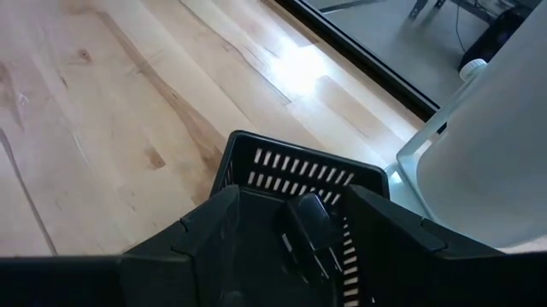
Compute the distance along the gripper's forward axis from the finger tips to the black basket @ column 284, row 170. Close to 8.7 cm.
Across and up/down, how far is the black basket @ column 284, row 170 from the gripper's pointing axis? It's 0.2 cm to the left and 2.7 cm down in the gripper's frame.
